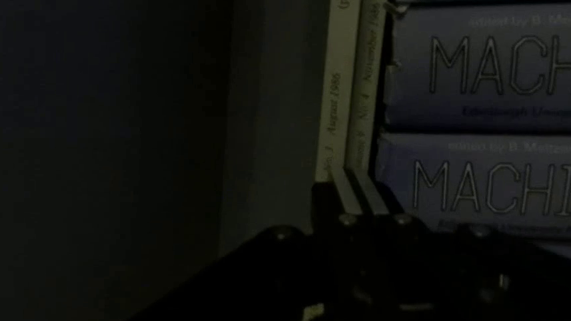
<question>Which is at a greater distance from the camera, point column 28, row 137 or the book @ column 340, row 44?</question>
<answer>The book @ column 340, row 44.</answer>
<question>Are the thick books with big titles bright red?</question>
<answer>No, they're bluish purple.</answer>
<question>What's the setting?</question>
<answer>A dark bookshelf, it seems.</answer>
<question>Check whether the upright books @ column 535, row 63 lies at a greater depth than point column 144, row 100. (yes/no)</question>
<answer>No.</answer>
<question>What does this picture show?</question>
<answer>A dim close-up of thin pale volumes beside thick bluish-purple books, with a dark gripper in front of them.</answer>
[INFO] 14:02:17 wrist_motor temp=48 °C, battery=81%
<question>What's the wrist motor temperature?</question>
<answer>48 °C</answer>
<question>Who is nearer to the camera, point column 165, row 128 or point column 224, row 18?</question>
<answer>Point column 165, row 128.</answer>
